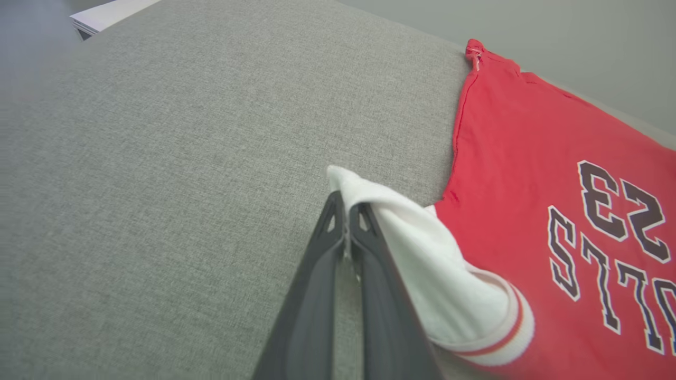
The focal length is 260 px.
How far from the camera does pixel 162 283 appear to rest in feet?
0.45

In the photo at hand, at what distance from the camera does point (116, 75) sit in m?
0.21

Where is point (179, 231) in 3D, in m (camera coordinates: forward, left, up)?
(0.149, 0.092, -0.029)

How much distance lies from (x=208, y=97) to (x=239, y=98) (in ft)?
0.08

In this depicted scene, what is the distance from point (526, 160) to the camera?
0.748 feet

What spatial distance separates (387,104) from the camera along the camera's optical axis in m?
0.24

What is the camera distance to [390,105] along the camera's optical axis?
0.23m

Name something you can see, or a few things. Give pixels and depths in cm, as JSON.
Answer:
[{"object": "garment", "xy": [528, 158], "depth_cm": 23.0}]

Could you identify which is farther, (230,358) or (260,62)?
(260,62)

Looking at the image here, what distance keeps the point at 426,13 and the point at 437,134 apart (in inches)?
18.81

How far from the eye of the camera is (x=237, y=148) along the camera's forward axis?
0.18 meters

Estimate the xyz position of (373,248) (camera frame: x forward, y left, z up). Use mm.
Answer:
(76, -11, -20)

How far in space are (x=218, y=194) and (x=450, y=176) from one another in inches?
6.46

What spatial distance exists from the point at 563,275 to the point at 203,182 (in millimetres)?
254

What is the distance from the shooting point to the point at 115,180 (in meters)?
0.16

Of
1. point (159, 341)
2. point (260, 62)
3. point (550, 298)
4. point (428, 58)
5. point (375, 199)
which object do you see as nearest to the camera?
point (375, 199)

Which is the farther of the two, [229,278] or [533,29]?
[533,29]

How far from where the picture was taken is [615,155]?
0.26 metres
